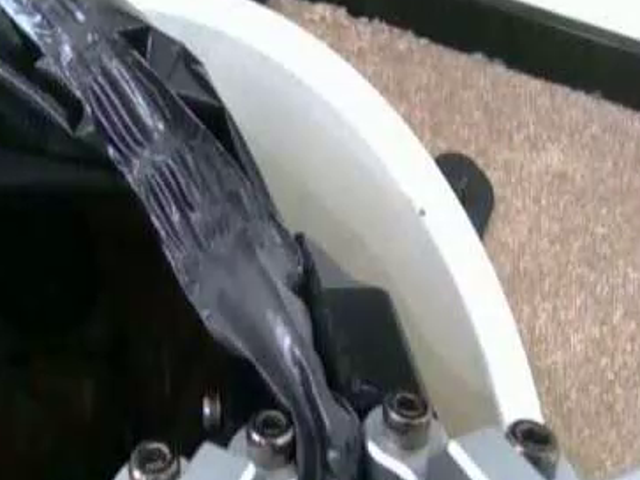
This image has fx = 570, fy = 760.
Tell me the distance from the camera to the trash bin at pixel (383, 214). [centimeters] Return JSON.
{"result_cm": 20.5}
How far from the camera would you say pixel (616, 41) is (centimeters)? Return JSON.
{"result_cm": 53.0}
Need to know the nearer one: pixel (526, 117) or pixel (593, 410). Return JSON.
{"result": "pixel (593, 410)"}
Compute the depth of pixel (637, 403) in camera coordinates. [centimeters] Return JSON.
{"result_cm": 47.6}
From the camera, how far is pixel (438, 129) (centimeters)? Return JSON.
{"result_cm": 53.4}
